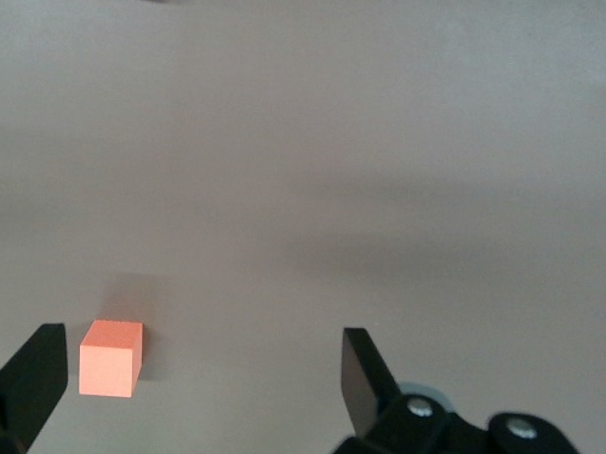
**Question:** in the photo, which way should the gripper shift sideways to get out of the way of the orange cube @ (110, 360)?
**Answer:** right

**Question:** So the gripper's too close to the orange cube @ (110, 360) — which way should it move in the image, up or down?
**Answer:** up

